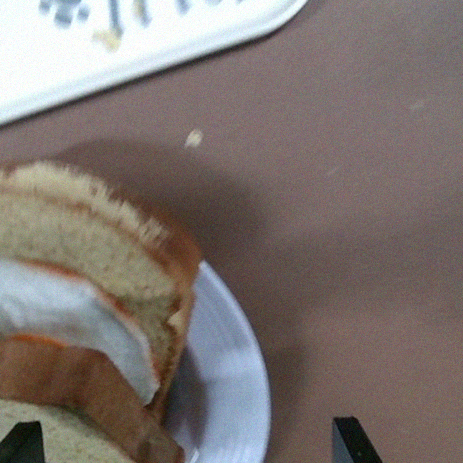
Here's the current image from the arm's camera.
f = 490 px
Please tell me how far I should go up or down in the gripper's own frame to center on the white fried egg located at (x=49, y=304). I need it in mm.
up by 38
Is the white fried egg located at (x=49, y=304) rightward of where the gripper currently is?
No
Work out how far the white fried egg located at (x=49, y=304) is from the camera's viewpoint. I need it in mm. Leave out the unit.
178
